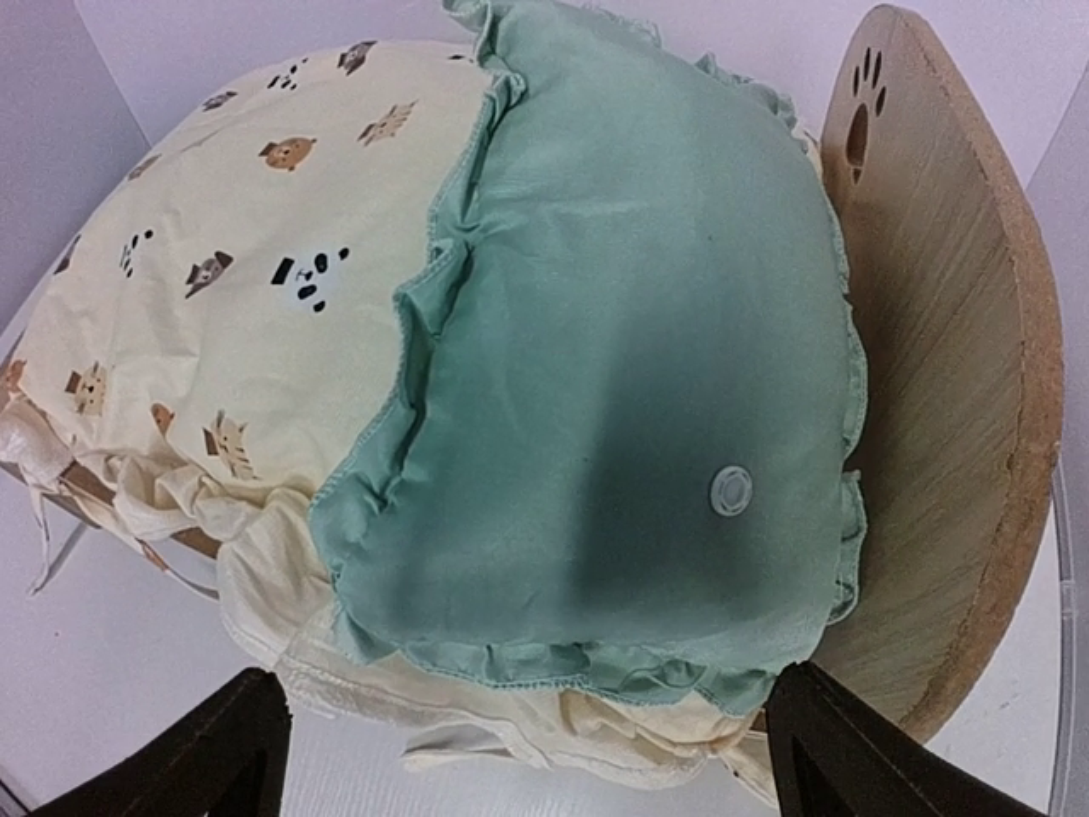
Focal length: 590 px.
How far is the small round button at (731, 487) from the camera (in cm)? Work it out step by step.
Real size ~ 1.2 cm
Edge pixels: (731, 465), (731, 516)
Size in the image = 516 - 465 = 51 px
Depth = focal length * real size / size in the image = 590 * 1.2 / 51 = 13.9 cm
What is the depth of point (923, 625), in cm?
11.3
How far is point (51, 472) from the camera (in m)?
0.258
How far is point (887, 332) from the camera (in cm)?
18.6
